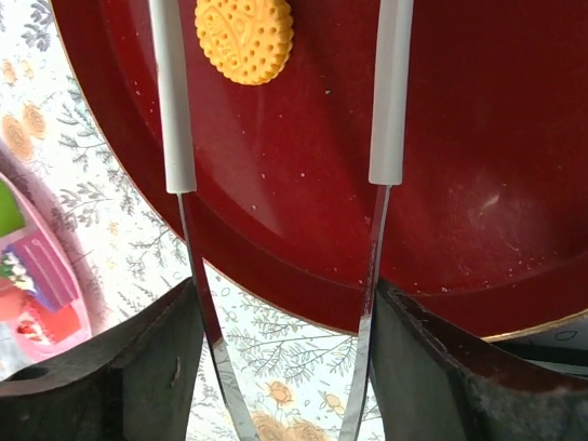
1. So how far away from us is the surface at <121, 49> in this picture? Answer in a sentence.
From where the picture was taken, the surface at <121, 49> is about 10.2 inches away.
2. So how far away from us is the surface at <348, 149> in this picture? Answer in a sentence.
From where the picture was taken, the surface at <348, 149> is about 8.1 inches away.
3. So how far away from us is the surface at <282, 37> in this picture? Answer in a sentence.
From where the picture was taken, the surface at <282, 37> is about 7.4 inches away.
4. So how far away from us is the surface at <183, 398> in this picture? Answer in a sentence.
From where the picture was taken, the surface at <183, 398> is about 4.5 inches away.
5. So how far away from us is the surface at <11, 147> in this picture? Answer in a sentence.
From where the picture was taken, the surface at <11, 147> is about 15.2 inches away.
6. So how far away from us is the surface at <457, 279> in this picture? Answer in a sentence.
From where the picture was taken, the surface at <457, 279> is about 8.0 inches away.
